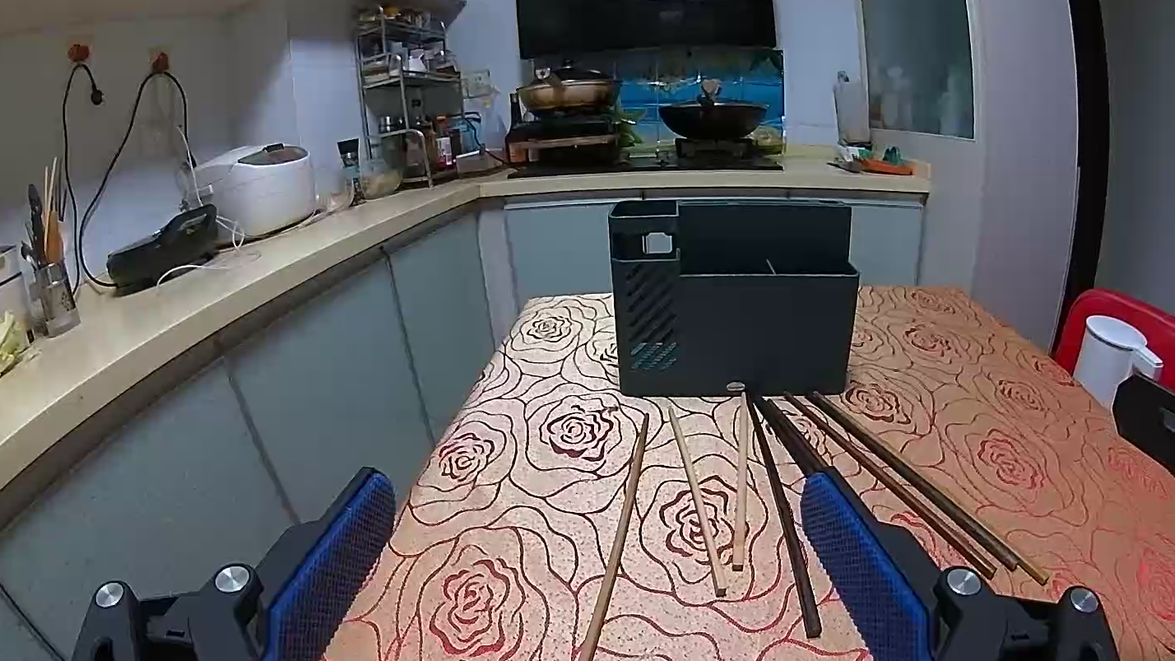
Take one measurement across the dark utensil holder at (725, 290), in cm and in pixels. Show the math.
True span ≈ 15.7 cm
Edge pixels: (734, 201), (734, 383)
Span in the image = 383 - 201 = 182 px
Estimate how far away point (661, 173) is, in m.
1.21
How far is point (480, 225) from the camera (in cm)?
132.9
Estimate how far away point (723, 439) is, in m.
0.38
